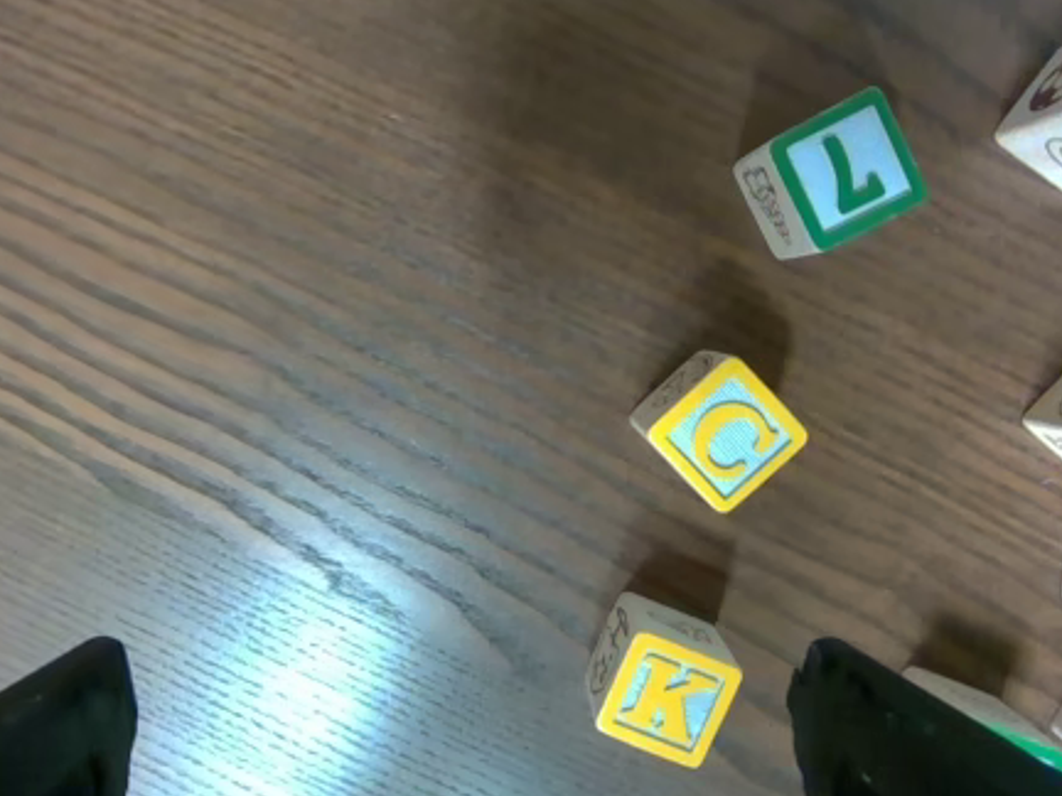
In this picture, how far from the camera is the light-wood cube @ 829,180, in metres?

Approximately 0.190 metres.

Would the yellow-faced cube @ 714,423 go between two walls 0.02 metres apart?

no

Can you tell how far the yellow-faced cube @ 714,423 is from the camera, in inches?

The camera is 7.8 inches from the yellow-faced cube @ 714,423.

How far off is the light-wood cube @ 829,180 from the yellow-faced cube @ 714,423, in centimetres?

It comes to 6.4 centimetres.

